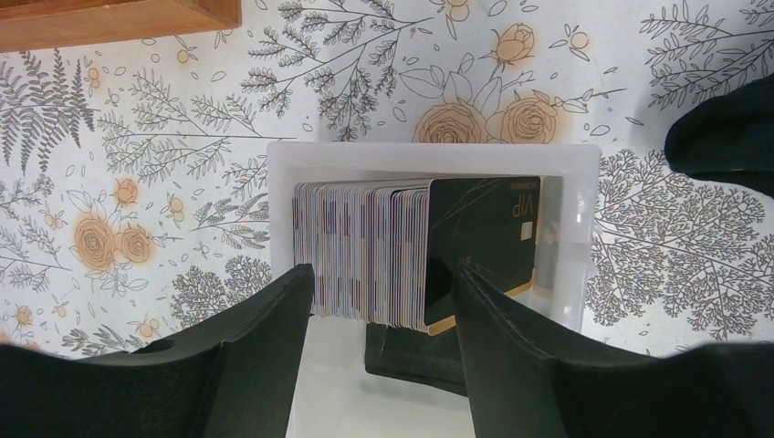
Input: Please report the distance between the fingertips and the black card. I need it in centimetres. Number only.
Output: 4
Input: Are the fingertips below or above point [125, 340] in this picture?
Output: Above
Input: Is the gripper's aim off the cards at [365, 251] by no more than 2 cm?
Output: Yes
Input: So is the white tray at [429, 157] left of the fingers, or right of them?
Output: right
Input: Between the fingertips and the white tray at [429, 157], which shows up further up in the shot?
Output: The white tray at [429, 157]
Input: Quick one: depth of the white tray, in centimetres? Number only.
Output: 14
